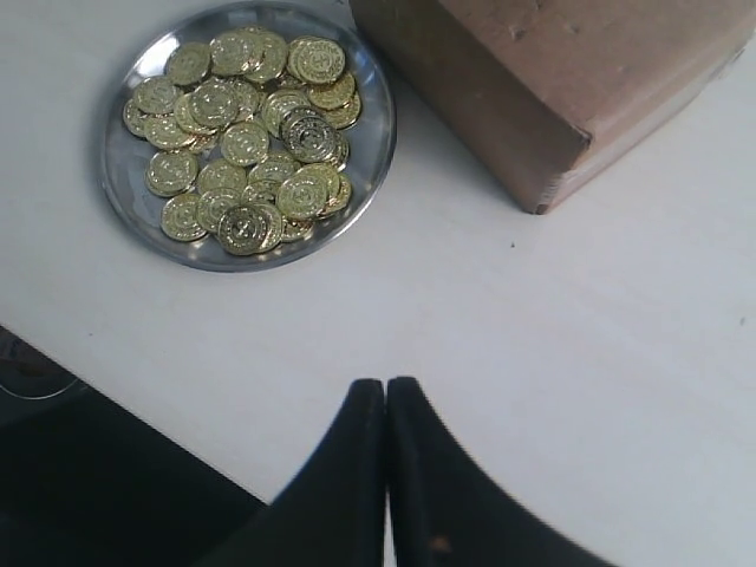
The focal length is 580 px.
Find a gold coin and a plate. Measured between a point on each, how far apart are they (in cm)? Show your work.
Gold coin: at (171, 171), depth ≈ 39.3 cm
Plate: at (124, 154), depth ≈ 39.8 cm
Offset across the image ≈ 3.6 cm
Depth offset = 39.8 − 39.3 = 0.5 cm
Straight-line distance = √(offset across the image² + depth offset²) = √(3.6² + 0.5²) = 3.6 cm
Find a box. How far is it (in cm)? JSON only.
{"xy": [549, 88], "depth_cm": 27.9}
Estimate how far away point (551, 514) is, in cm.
32.1
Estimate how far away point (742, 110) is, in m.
0.38
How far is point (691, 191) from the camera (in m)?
0.37
